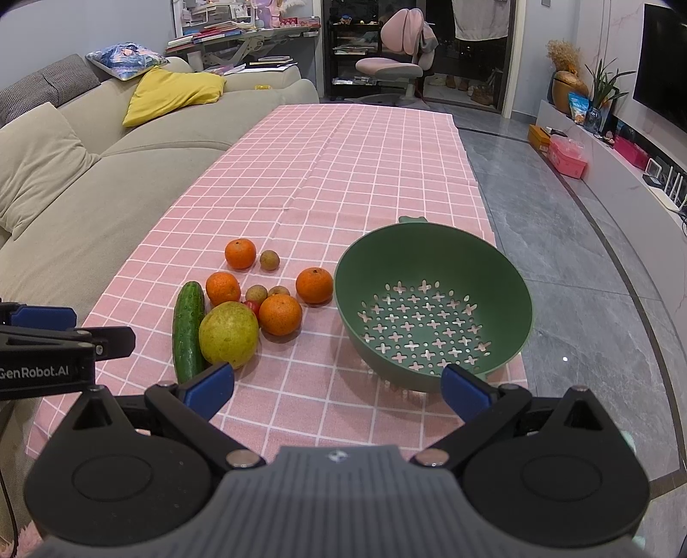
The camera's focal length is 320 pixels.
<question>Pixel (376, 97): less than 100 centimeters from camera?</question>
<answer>no</answer>
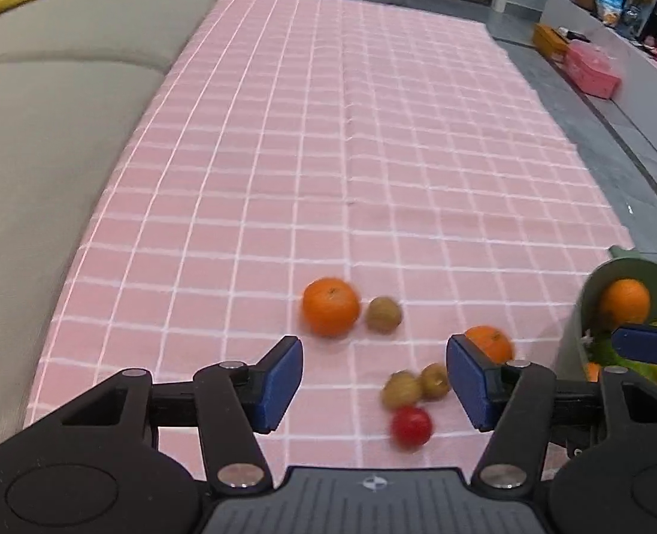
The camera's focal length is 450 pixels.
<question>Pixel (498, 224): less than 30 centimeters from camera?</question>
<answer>no</answer>
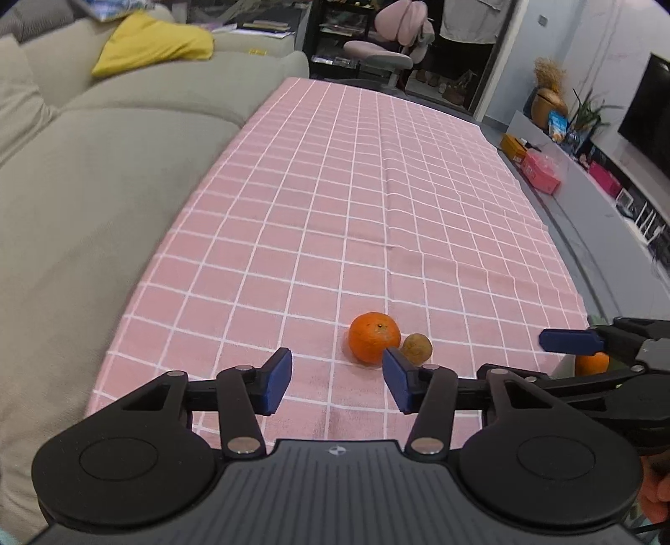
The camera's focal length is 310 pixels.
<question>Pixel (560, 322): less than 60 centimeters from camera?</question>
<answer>yes</answer>
